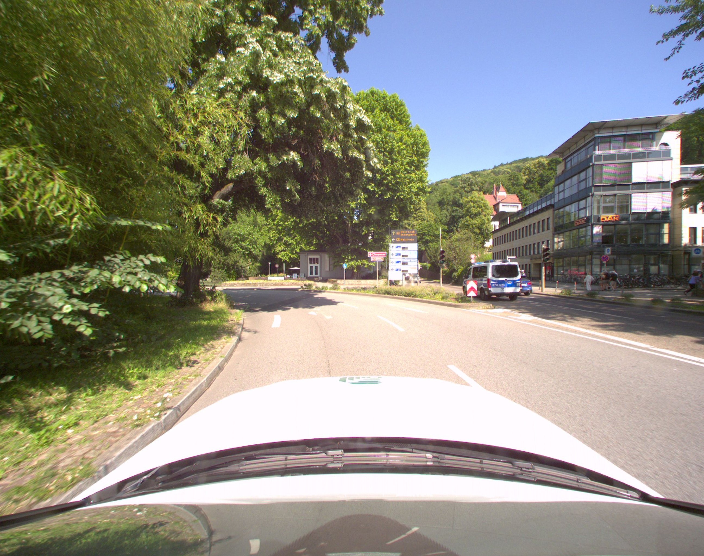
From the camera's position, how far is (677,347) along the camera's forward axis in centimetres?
544

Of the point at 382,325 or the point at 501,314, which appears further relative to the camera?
the point at 501,314

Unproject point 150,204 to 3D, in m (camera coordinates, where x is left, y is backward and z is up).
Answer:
(4.18, -5.34, 1.45)

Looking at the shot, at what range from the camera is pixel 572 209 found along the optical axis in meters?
32.9

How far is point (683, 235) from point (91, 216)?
46094mm

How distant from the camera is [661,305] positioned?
11865 millimetres

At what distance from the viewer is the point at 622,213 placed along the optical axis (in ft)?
109

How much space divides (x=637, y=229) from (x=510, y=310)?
34270 millimetres

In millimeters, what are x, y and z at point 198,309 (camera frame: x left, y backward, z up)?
(6594, -10963, -1342)

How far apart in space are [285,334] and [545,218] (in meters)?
46.4

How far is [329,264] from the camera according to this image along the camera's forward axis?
1901 inches

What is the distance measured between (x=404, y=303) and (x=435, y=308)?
2.61 metres

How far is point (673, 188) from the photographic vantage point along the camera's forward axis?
96.1 feet

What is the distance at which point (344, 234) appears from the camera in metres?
45.9

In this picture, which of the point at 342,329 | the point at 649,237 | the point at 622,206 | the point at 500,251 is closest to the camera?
the point at 342,329

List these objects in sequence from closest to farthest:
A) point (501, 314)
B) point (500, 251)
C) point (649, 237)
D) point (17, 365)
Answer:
point (17, 365)
point (501, 314)
point (649, 237)
point (500, 251)

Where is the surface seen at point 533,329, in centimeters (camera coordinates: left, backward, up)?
(-486, -728, -146)

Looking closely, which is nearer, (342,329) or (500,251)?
(342,329)

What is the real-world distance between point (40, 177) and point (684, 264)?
4625cm

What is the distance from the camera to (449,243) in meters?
44.2

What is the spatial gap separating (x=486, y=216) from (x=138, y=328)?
86144 mm

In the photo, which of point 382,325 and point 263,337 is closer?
point 263,337

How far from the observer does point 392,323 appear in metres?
8.57
